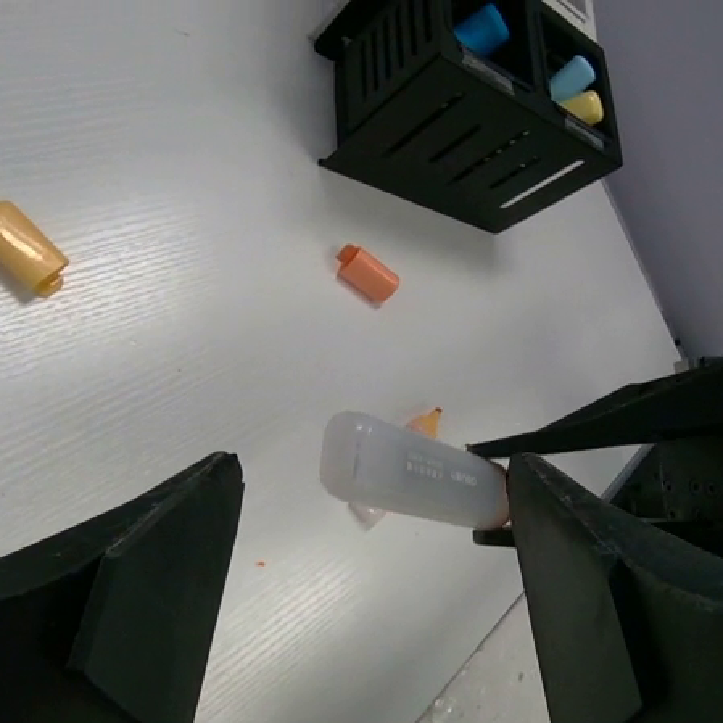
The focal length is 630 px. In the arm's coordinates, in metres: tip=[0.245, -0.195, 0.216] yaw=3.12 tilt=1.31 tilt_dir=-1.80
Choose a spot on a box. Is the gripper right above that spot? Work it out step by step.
Box: at (466, 113)
Going straight down, the gripper lands at: (343, 473)
Offset right in the picture ≈ 0.143 m
Offset up in the picture ≈ 0.268 m
Picture right, in the arm's axes = (cos(yaw), sin(yaw)) = (cos(3.12), sin(3.12)) = (-1.000, 0.022)
Picture up, in the arm's axes = (-sin(yaw), cos(yaw)) = (-0.022, -1.000)
Move = offset right × picture right + offset up × picture up = 0.143 × (-1.000, 0.022) + 0.268 × (-0.022, -1.000) = (-0.149, -0.265) m
Goal = tip + move = (0.245, -0.195) + (-0.149, -0.265) = (0.096, -0.460) m
Distance to move = √((-0.149)² + (-0.265)²) = 0.304 m
Lined up (within 0.02 m)? 0.304 ≥ 0.02, so no
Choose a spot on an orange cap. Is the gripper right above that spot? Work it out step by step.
Orange cap: at (364, 271)
Going straight down, the gripper lands at: (343, 473)
Offset right in the picture ≈ 0.129 m
Offset up in the picture ≈ 0.190 m
Picture right, in the arm's axes = (cos(yaw), sin(yaw)) = (cos(3.12), sin(3.12)) = (-1.000, 0.022)
Picture up, in the arm's axes = (-sin(yaw), cos(yaw)) = (-0.022, -1.000)
Move = offset right × picture right + offset up × picture up = 0.129 × (-1.000, 0.022) + 0.190 × (-0.022, -1.000) = (-0.133, -0.187) m
Goal = tip + move = (0.245, -0.195) + (-0.133, -0.187) = (0.112, -0.382) m
Distance to move = √((-0.133)² + (-0.187)²) = 0.229 m
Lined up (within 0.02 m)? 0.229 ≥ 0.02, so no
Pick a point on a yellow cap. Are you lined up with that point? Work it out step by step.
Yellow cap: at (16, 245)
Going straight down, the gripper lands at: (343, 473)
Offset right in the picture ≈ -0.070 m
Offset up in the picture ≈ 0.129 m
Picture right, in the arm's axes = (cos(yaw), sin(yaw)) = (cos(3.12), sin(3.12)) = (-1.000, 0.022)
Picture up, in the arm's axes = (-sin(yaw), cos(yaw)) = (-0.022, -1.000)
Move = offset right × picture right + offset up × picture up = -0.070 × (-1.000, 0.022) + 0.129 × (-0.022, -1.000) = (0.067, -0.131) m
Goal = tip + move = (0.245, -0.195) + (0.067, -0.131) = (0.312, -0.326) m
Distance to move = √(0.067² + (-0.131)²) = 0.147 m
Lined up (within 0.02 m)? 0.147 ≥ 0.02, so no
